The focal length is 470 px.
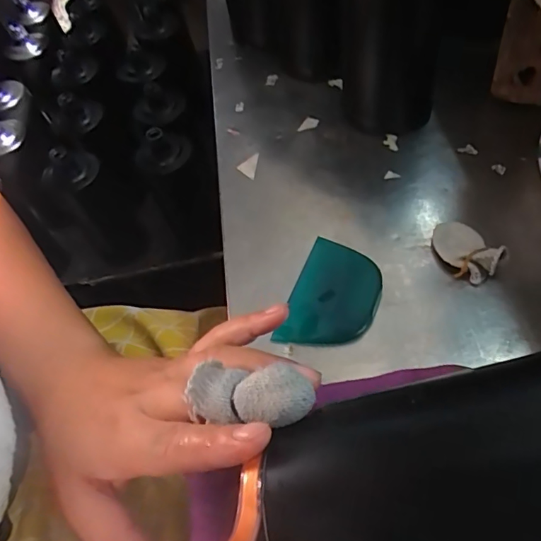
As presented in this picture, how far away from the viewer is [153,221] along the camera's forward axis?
77.0 centimetres

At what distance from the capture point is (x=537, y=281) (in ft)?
1.068

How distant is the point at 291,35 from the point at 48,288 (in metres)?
0.308

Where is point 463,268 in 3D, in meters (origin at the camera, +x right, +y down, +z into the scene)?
(0.132, -0.001, 0.308)

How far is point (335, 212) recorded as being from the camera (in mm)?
369

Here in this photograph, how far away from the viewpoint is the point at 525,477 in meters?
0.141

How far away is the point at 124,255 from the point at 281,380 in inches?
24.73

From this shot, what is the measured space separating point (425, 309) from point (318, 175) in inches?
5.88

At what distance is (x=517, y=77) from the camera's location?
379 mm

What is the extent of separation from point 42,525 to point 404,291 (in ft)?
0.840

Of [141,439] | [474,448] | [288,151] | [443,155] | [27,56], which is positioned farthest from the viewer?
[27,56]

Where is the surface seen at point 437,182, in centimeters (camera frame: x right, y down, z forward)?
(13.3, -6.9, 36.5)

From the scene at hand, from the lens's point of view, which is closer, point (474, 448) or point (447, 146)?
point (474, 448)

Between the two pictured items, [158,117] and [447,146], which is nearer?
[447,146]

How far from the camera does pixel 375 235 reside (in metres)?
0.349

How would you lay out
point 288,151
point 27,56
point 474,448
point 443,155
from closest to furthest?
point 474,448
point 443,155
point 288,151
point 27,56

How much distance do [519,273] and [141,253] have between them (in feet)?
1.892

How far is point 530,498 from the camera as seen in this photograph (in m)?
0.140

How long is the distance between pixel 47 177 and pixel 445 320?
2.008 ft

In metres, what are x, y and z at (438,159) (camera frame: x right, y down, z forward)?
(0.138, -0.090, 0.378)

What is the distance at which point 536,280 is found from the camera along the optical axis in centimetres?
32.6

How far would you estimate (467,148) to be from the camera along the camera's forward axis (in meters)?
0.378

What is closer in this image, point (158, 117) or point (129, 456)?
point (129, 456)
